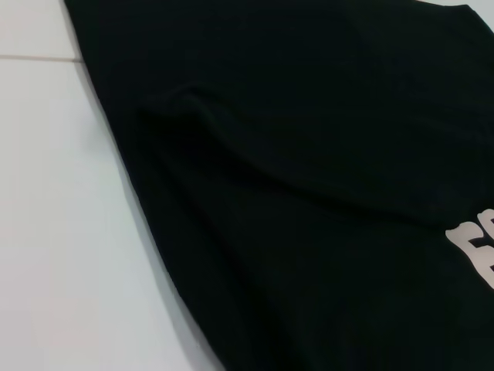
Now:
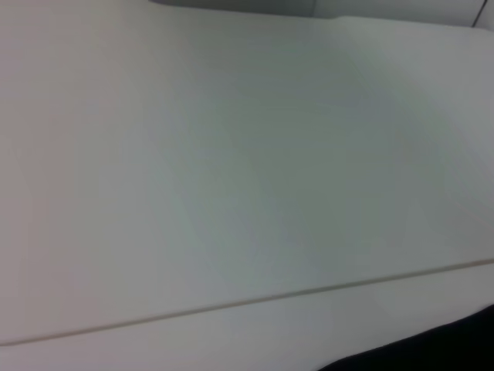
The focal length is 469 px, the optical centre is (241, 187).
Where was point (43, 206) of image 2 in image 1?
out of view
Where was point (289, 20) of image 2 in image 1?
out of view
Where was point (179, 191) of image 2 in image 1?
out of view
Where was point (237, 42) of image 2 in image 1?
out of view
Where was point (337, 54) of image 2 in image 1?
out of view
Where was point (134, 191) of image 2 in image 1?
out of view
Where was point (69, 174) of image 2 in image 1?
out of view
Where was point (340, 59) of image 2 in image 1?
out of view
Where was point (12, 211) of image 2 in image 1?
out of view
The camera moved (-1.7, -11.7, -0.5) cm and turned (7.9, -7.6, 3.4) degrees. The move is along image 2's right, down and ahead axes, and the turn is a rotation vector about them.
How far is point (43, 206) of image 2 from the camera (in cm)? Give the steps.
In image 1: out of view, so can't triangulate
Depth by eye: about 36.5 cm
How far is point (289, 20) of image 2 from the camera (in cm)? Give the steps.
In image 1: out of view, so can't triangulate
Depth by eye: about 78.4 cm
